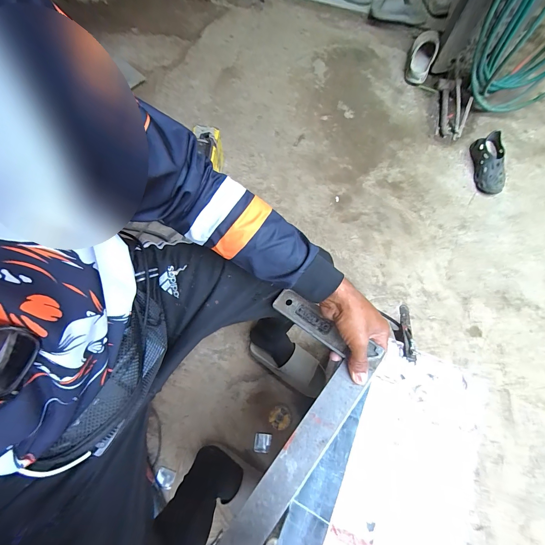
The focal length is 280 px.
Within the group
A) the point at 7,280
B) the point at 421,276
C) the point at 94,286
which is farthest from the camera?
the point at 421,276

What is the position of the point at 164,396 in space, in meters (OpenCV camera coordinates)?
(-0.347, 0.399, 0.891)

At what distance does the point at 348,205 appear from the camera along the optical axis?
114.9 cm

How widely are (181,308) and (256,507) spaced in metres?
0.29

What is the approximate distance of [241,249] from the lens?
0.36 meters

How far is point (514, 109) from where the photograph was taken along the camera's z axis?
1.38 m

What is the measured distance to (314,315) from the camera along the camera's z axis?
447 millimetres

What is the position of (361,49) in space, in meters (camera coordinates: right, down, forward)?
(0.432, -1.077, 1.338)

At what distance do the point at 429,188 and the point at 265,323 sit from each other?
0.96 metres

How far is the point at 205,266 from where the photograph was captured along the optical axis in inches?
18.10

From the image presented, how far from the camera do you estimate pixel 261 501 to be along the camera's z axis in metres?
0.35

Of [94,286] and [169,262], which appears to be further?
[169,262]

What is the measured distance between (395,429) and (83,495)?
1.845 ft

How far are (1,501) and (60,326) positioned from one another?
32.8cm

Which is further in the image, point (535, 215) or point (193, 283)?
point (535, 215)

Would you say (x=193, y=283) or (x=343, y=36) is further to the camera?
(x=343, y=36)

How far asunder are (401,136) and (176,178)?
1264mm

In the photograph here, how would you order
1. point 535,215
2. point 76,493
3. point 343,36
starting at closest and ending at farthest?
1. point 76,493
2. point 535,215
3. point 343,36

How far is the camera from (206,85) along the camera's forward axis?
4.104 feet

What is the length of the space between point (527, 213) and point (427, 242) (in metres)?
0.48

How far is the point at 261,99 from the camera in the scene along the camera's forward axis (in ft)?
4.20

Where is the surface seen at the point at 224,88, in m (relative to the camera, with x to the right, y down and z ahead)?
(-0.216, -0.825, 1.241)

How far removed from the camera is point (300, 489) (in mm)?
348
